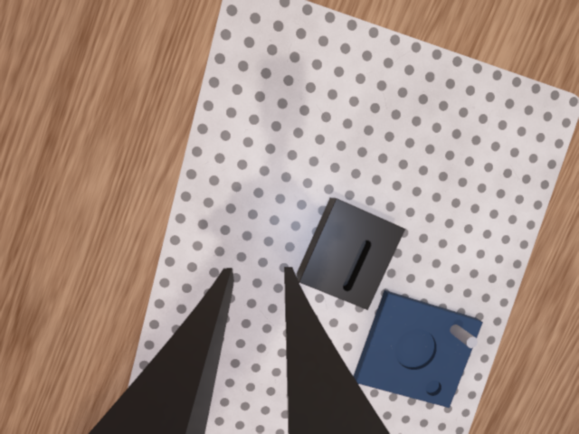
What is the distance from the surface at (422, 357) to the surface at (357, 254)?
11 cm.
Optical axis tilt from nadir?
7°.
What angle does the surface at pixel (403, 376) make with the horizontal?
0°.
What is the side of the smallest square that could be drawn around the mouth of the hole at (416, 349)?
3 cm.
